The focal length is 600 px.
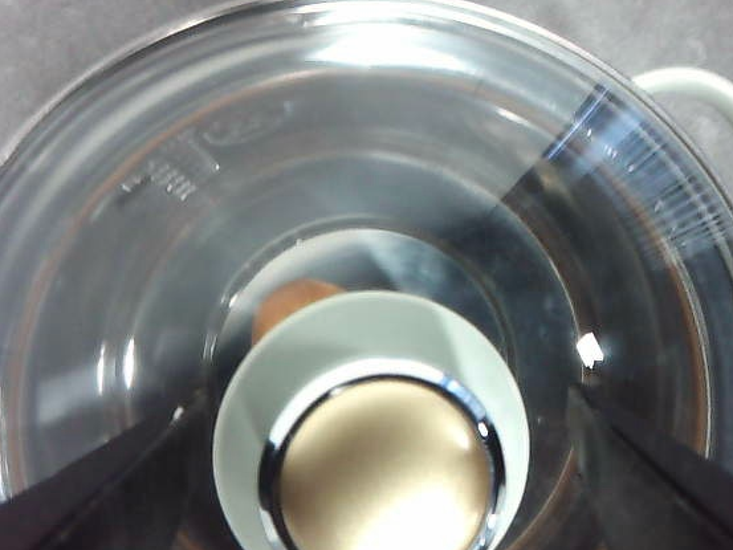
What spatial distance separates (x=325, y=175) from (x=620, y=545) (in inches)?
7.01

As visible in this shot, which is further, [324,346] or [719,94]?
[719,94]

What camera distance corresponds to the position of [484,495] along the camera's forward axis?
0.368 feet

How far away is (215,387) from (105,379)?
0.169ft

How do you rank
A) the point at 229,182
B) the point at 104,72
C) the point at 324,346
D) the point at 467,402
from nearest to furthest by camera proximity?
the point at 467,402, the point at 324,346, the point at 104,72, the point at 229,182

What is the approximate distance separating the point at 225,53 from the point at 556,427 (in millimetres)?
196

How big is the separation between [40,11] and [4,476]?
0.236 m

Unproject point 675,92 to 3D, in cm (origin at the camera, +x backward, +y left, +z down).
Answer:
(-19.3, -10.1, -6.0)

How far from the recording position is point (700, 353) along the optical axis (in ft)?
0.607

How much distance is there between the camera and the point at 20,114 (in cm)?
30.4

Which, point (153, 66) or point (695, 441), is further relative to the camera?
point (695, 441)

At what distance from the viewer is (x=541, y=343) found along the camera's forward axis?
0.261m

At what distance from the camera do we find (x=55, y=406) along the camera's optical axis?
195mm

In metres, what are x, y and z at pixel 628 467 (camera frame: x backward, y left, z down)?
(-0.097, -0.043, 0.031)

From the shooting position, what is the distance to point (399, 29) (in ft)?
0.562

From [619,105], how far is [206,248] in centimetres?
15.7

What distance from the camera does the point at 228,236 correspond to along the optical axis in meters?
0.243

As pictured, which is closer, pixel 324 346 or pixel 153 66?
pixel 324 346

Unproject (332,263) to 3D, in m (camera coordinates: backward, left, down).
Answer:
(-0.263, 0.015, -0.005)

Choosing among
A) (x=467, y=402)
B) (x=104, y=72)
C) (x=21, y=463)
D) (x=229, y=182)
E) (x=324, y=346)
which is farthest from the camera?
(x=229, y=182)

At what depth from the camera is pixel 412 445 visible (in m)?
0.112

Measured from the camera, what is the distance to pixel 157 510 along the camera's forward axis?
0.105 metres

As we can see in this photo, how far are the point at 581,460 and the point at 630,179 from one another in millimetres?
100
